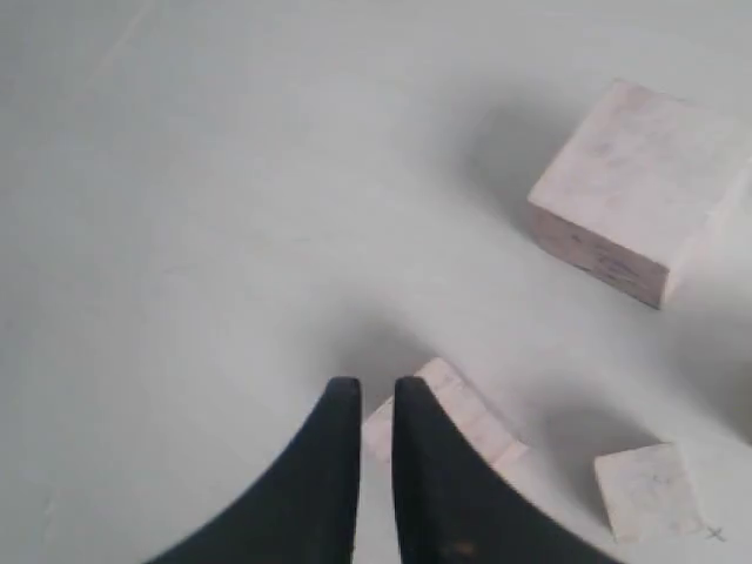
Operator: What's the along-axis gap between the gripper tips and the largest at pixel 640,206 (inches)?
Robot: 7 in
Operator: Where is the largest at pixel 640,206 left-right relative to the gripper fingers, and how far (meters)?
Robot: Right: 0.13 m
